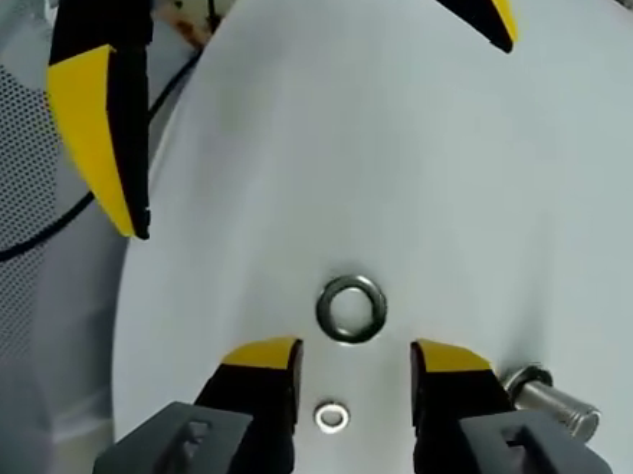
The distance from the camera to the surface at (x=358, y=81) is 167 mm.
Along the camera's viewing axis, the surface at (x=527, y=190) is 147 mm out.
Straight-line distance, the surface at (x=285, y=344) to the surface at (x=181, y=397): 107 mm.
From the viewpoint of this photo, the surface at (x=530, y=46) is 159 mm away.
The depth of the surface at (x=563, y=26) is 158 mm.
The camera sees the surface at (x=181, y=397) at a depth of 153 mm.
